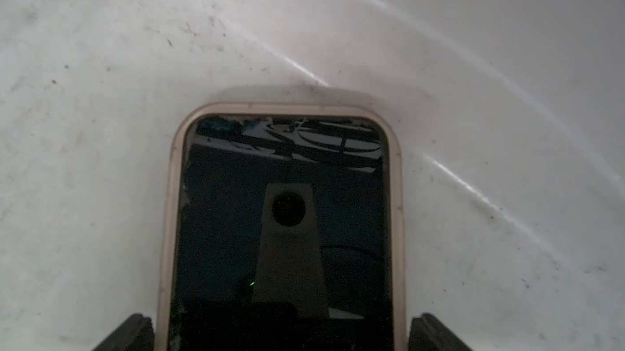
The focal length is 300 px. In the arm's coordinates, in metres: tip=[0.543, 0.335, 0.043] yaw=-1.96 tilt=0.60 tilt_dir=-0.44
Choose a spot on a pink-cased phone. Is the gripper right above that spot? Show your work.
Pink-cased phone: pixel (281, 234)
Where the gripper would land: (295, 326)
Gap right in the image: about -0.004 m
Gap up in the image: about 0.026 m
Image right, in the arm's axes = (cos(yaw), sin(yaw)) = (cos(-1.96), sin(-1.96)) = (-0.379, -0.925)
Image up, in the arm's axes = (-sin(yaw), cos(yaw)) = (0.925, -0.379)
Move = gap right * image right + gap up * image up = -0.004 * (-0.379, -0.925) + 0.026 * (0.925, -0.379) = (0.026, -0.006) m
New position = tip + move = (0.543, 0.335) + (0.026, -0.006) = (0.569, 0.329) m
Distance to move = sqrt(0.026^2 + (-0.006)^2) = 0.027 m
Lined up (within 0.02 m)? 0.027 >= 0.02, so no
